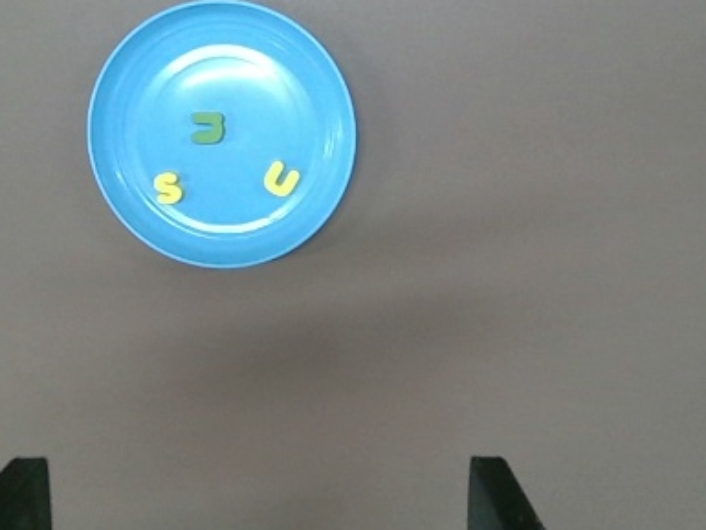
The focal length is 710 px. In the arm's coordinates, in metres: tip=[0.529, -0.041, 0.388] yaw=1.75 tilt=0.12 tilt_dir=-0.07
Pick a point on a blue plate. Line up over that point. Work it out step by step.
Blue plate: pixel (220, 109)
Spot straight below the gripper: (307, 185)
Gap right in the picture ≈ -0.065 m
Gap up in the picture ≈ 0.058 m
Picture right, in the arm's axes = (cos(yaw), sin(yaw)) = (cos(1.75), sin(1.75)) = (-0.178, 0.984)
Picture up, in the arm's axes = (-sin(yaw), cos(yaw)) = (-0.984, -0.178)
Move = gap right * picture right + gap up * picture up = -0.065 * (-0.178, 0.984) + 0.058 * (-0.984, -0.178) = (-0.046, -0.074) m
Target = tip + move = (0.529, -0.041) + (-0.046, -0.074) = (0.483, -0.115) m
Distance to move = sqrt((-0.046)^2 + (-0.074)^2) = 0.087 m
Lined up before moving (within 0.02 m)? 0.087 >= 0.02, so no
